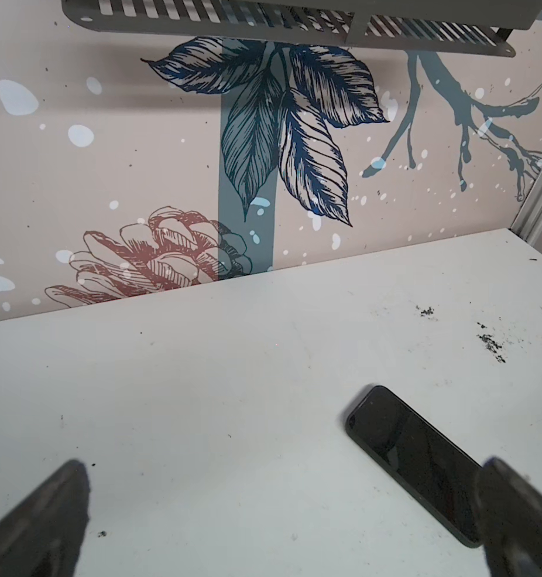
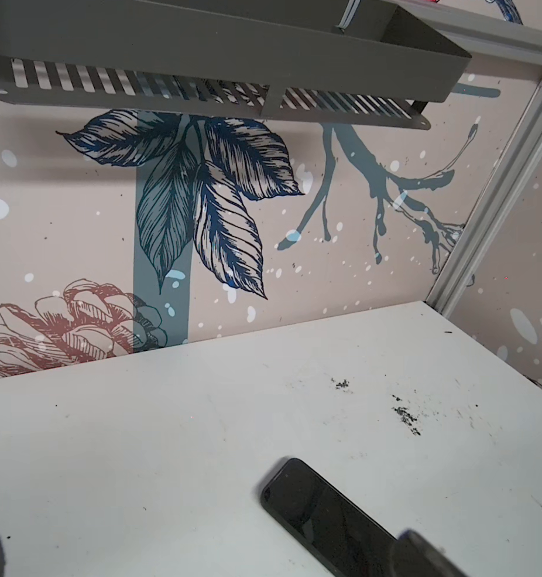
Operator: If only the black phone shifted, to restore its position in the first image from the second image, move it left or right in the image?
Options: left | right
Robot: right
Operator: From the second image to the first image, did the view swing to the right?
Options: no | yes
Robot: no
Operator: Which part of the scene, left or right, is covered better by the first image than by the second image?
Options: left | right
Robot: left
